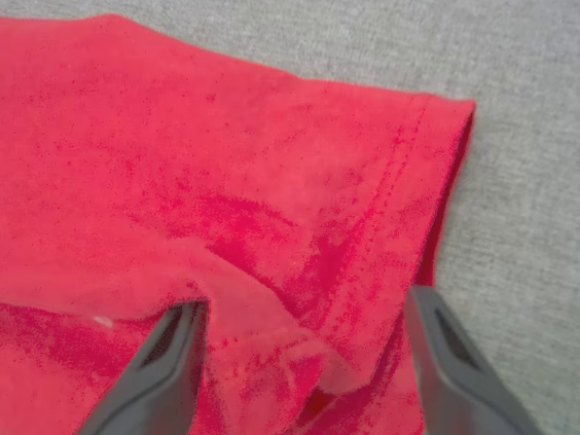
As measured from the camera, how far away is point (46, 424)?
146 mm

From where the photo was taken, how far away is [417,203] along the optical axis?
138 millimetres

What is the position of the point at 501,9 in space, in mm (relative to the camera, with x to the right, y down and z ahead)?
(68, -67, 168)

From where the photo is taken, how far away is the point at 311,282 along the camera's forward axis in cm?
13.8

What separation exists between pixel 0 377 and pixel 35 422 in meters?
0.018

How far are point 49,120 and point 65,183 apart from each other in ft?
0.076

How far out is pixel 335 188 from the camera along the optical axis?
142 millimetres

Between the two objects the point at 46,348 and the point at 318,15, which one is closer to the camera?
the point at 46,348

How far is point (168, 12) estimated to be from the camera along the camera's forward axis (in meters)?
0.191

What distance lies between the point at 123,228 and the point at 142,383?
0.273 feet

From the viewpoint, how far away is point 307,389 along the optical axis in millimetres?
121

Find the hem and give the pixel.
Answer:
(283, 371)

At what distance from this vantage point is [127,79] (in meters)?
0.167

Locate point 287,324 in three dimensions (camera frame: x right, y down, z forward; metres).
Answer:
(-0.001, 0.026, 0.122)

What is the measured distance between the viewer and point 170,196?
0.156m

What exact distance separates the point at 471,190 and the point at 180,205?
0.086 m

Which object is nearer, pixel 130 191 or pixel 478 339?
pixel 478 339
